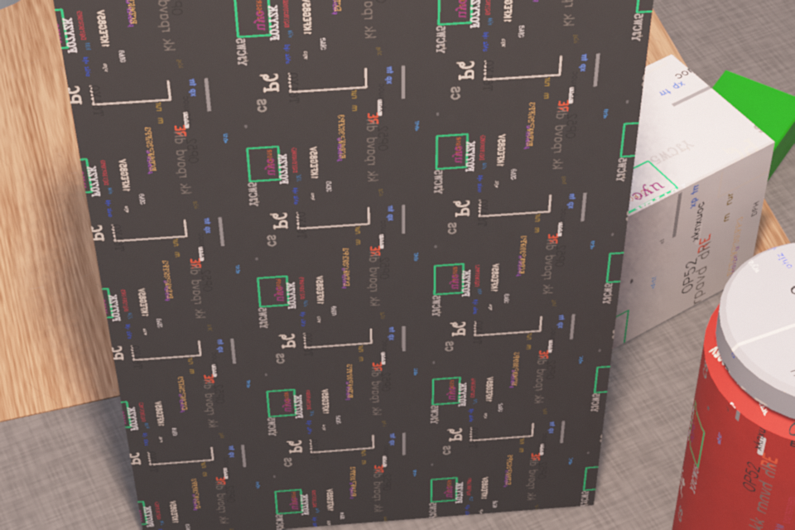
### Which of the two, pixel <189, 281> or pixel <93, 284>, is further from the camera?
Pixel <93, 284>.

### does pixel <150, 382> sit further than 15 inches away from the lens
Yes.

### What's the distance from my viewpoint to pixel <734, 153> (inches)?
31.9 inches.

### Tell me the distance between the camera and pixel <590, 70>. Measure in inches.
24.3 inches.

### What's the z-distance of pixel <225, 356> from the camera (inches)?
27.6 inches.

### What's the camera's distance to pixel <409, 428> (inches)?
29.2 inches.

